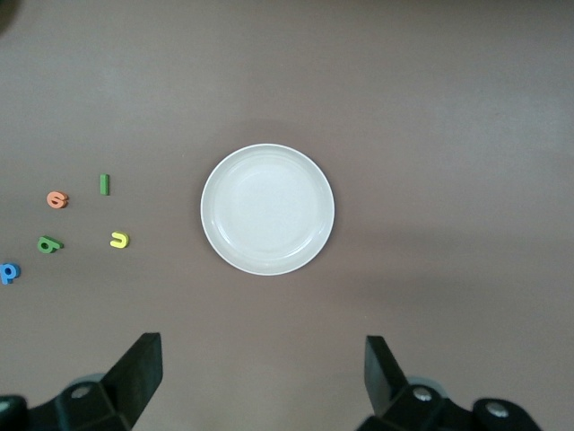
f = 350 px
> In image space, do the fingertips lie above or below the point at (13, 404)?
In the image, the fingertips are above the point at (13, 404).
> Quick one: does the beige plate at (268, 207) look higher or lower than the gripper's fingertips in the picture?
In the picture, the beige plate at (268, 207) appears higher than the gripper's fingertips.
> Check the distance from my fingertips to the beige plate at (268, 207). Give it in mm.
Close to 379 millimetres.
